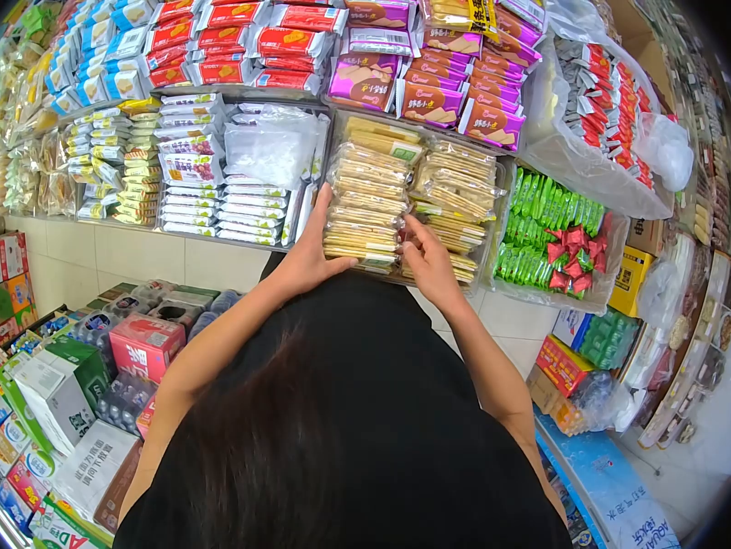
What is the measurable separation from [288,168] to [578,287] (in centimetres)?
75.6

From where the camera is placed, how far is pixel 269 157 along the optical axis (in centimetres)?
37.2

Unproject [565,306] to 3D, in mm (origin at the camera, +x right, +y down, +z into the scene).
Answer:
(467, 70, 529)

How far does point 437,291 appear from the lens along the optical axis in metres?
0.360

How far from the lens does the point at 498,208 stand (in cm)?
45.1

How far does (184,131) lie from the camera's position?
1.096ft

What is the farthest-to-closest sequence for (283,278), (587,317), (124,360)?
(587,317)
(124,360)
(283,278)

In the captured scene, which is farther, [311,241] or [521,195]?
[521,195]

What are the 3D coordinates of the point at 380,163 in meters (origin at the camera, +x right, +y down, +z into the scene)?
(0.023, -0.158, 0.381)

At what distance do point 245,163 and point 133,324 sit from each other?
0.882 m

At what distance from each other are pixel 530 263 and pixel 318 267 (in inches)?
19.88

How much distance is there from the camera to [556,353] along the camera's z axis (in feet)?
4.770

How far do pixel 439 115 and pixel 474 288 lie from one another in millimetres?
304

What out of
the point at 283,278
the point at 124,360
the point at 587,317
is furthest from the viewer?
the point at 587,317

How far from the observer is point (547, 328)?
1570 millimetres

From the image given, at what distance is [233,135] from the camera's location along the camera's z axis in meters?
0.327

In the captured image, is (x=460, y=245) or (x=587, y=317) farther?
(x=587, y=317)

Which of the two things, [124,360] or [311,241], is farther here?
[124,360]

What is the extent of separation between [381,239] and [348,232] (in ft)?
0.158

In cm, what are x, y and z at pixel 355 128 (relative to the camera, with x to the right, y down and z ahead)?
(-1.1, -20.7, 36.1)

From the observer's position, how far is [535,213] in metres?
0.459

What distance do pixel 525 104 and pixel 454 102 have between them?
14.5cm

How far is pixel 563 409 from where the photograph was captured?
1268 mm
